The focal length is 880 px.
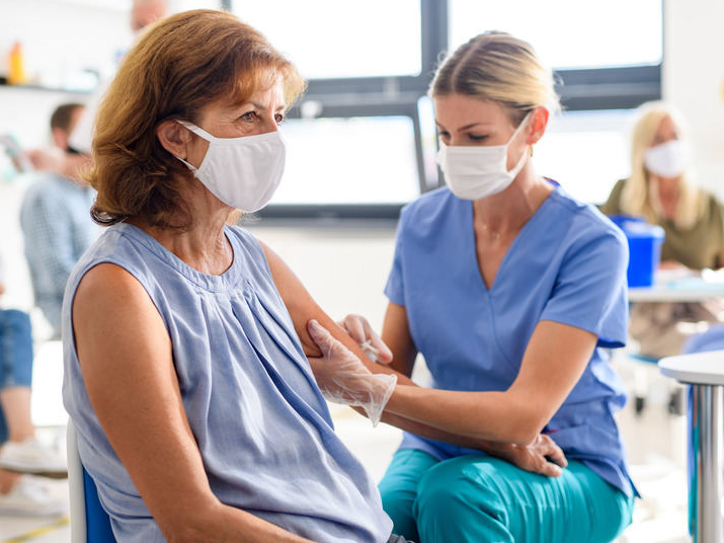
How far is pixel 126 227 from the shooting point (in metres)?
1.13

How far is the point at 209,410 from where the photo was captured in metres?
1.09

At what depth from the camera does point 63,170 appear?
11.1 feet

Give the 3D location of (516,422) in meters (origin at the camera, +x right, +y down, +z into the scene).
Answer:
(0.24, 0.24, 1.39)

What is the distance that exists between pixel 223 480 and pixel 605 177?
383cm

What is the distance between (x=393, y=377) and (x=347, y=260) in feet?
10.3

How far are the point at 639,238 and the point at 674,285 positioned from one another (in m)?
0.24

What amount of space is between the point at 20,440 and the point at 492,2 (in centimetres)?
324

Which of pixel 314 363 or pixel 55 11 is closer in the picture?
pixel 314 363

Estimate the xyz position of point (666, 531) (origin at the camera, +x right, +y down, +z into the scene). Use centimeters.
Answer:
(93, 80, 267)

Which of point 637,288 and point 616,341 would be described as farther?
point 637,288

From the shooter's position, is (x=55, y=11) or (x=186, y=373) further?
(x=55, y=11)

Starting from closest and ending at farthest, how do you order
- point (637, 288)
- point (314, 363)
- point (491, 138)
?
point (314, 363)
point (491, 138)
point (637, 288)

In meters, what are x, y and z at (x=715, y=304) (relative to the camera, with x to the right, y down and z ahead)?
(1.43, 0.13, 3.51)

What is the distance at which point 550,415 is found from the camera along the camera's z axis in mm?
1414

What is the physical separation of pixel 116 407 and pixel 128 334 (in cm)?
8

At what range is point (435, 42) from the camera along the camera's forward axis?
4.86 m

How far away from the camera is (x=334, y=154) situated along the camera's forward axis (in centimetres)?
508

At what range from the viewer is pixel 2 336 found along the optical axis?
312 centimetres

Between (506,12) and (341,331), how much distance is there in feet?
12.1

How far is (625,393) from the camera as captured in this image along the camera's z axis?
1.60 meters

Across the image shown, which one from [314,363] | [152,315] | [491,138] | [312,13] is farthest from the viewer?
[312,13]

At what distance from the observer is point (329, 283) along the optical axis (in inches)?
180
